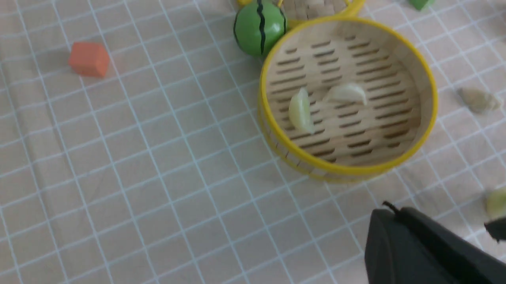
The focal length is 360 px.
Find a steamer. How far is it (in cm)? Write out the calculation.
Location: (340, 167)
Edge pixels: (281, 39), (407, 158)
Size in pixels = sqrt((407 - 281)**2 + (158 - 39)**2) = 173 px
Real size ~ 21.2 cm
Depth = focal length * real size / size in pixels = 360 * 21.2 / 173 = 44.1 cm
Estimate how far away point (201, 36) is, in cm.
52.5
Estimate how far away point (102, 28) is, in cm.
52.1
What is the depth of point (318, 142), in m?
0.451
